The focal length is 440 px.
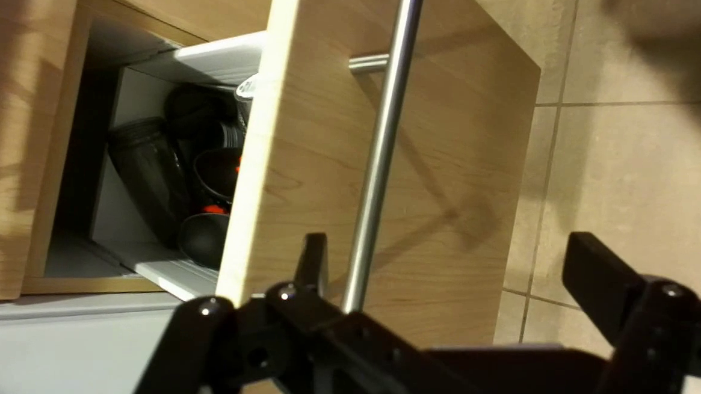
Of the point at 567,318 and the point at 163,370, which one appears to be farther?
the point at 567,318

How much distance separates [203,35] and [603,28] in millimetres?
738

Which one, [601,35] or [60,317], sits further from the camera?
[601,35]

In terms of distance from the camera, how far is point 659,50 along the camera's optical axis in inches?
30.19

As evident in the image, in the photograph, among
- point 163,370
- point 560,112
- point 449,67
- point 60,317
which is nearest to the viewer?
point 163,370

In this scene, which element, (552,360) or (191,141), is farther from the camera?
(191,141)

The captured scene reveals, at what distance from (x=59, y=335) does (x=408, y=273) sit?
0.32 m

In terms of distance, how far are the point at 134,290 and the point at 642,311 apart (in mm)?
506

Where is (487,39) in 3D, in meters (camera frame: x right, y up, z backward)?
(0.105, 0.121, -0.338)

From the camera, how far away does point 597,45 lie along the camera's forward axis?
837 mm

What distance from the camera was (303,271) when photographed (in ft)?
0.42

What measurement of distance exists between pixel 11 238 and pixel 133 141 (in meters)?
0.21

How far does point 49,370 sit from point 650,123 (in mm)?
918

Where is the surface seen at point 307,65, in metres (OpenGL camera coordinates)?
(-0.020, 0.063, -0.212)

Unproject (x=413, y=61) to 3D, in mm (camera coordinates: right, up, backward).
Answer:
(38, 83, -270)

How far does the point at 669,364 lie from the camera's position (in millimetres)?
80

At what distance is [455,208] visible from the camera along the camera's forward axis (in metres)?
0.33

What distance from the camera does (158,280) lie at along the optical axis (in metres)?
0.48

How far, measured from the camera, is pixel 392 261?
0.28m

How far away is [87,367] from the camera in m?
0.41

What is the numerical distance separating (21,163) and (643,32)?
94.9 centimetres

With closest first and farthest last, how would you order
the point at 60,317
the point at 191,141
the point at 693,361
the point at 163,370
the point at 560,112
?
the point at 163,370, the point at 693,361, the point at 60,317, the point at 191,141, the point at 560,112

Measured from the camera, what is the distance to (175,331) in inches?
3.96
